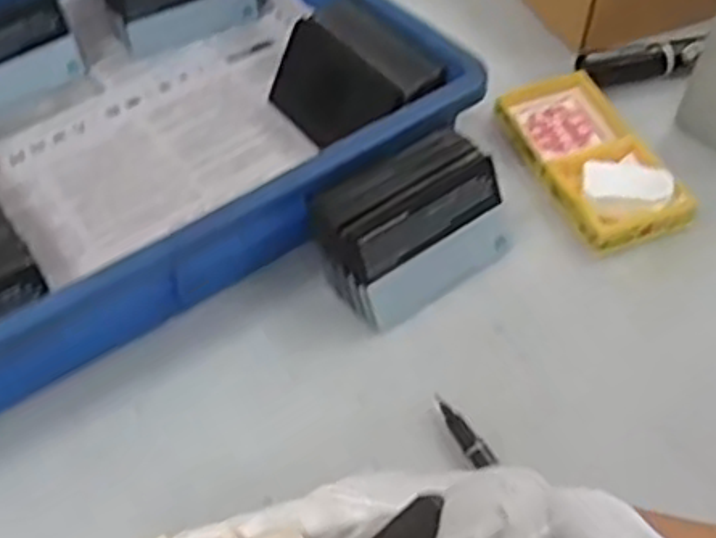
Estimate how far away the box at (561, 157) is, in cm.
48.3
